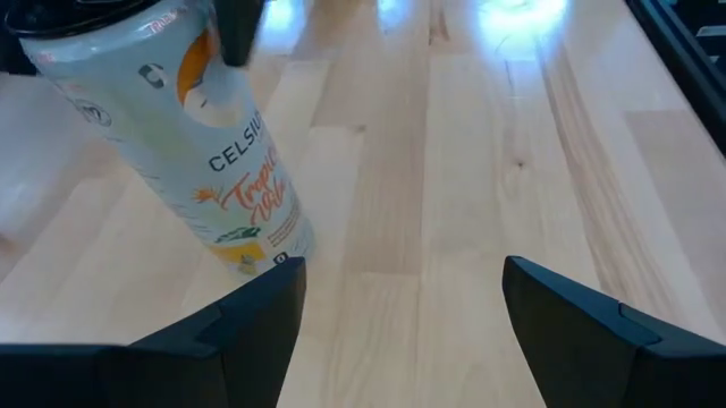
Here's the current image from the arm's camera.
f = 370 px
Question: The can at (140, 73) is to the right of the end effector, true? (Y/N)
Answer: N.

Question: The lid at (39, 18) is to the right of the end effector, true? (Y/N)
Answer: N.

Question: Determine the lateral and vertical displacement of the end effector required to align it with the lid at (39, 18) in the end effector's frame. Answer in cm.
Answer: Left by 10.4 cm and up by 7.1 cm.

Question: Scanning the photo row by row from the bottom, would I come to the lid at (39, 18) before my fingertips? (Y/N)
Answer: N.

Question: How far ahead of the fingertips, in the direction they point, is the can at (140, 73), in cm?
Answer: 2.1 cm.

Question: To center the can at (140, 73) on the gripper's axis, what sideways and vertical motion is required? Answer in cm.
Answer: Left by 7.9 cm and up by 5.6 cm.

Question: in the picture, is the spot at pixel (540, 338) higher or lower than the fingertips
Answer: Lower.

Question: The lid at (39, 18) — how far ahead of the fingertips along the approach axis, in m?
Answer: 0.020 m.

